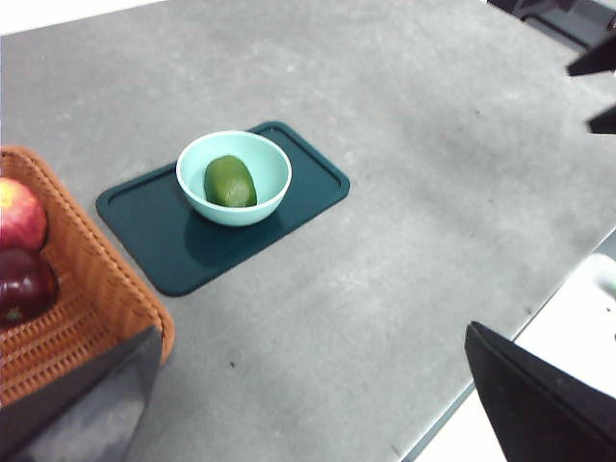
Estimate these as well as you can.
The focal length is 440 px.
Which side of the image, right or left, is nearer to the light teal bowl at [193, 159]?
Left
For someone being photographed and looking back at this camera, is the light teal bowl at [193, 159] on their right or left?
Right
